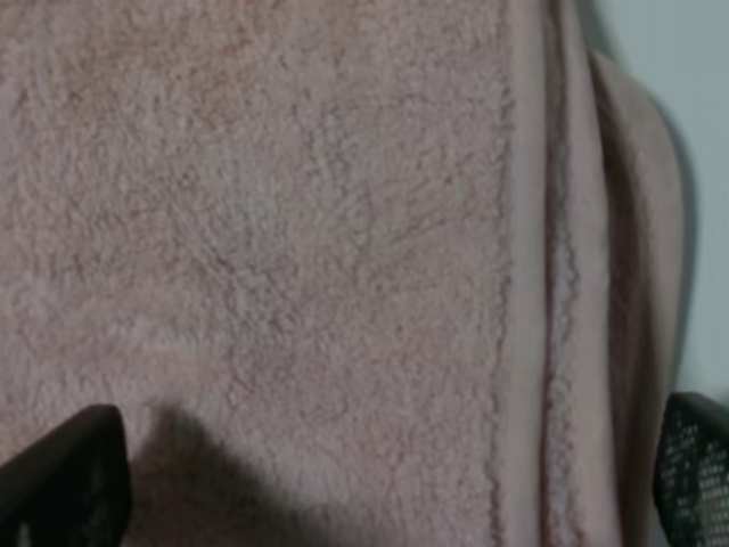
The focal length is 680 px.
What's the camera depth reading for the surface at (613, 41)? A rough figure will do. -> 13 cm
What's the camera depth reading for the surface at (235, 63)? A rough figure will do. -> 13 cm
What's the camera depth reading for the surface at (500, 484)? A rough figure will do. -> 12 cm
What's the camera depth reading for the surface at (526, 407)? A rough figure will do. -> 12 cm
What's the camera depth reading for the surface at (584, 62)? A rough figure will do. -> 13 cm
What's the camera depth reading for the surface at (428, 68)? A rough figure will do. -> 13 cm
